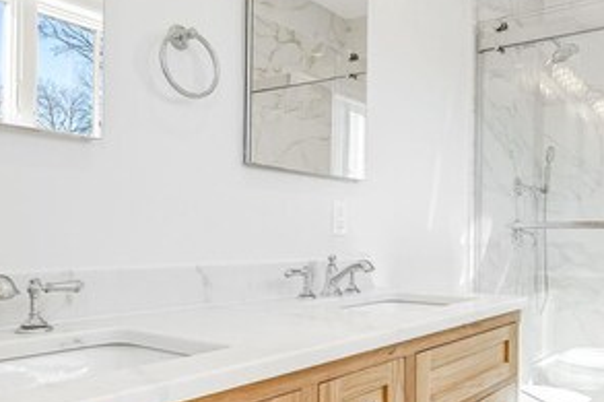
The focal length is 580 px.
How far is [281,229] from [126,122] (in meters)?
0.51

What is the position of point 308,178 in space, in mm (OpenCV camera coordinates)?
(33, -63, 1778)

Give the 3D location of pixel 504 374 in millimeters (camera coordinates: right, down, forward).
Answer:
(574, 493, 1535)

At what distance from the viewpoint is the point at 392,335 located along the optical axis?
3.63 ft

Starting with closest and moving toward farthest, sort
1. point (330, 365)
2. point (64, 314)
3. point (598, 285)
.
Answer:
point (330, 365), point (64, 314), point (598, 285)

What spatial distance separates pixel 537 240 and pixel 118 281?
89.5 inches

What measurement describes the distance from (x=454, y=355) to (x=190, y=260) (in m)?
0.68

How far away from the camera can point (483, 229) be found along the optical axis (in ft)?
8.49

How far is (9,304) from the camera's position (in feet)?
3.79

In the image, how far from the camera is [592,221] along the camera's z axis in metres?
2.74

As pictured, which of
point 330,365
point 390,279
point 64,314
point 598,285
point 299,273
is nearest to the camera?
point 330,365

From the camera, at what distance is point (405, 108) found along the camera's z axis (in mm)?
2190

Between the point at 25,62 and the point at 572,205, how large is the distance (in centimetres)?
254

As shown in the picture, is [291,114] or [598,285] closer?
[291,114]

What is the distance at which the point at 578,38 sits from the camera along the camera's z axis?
2666 millimetres

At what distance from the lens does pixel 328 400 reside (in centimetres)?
99

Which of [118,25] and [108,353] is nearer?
[108,353]

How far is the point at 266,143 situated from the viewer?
1.65 meters

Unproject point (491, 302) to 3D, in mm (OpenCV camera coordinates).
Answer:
(530, 282, 1525)

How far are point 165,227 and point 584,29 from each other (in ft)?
7.06

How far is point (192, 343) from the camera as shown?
1.01 m

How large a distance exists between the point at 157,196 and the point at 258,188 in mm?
310

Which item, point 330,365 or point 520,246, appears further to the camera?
point 520,246
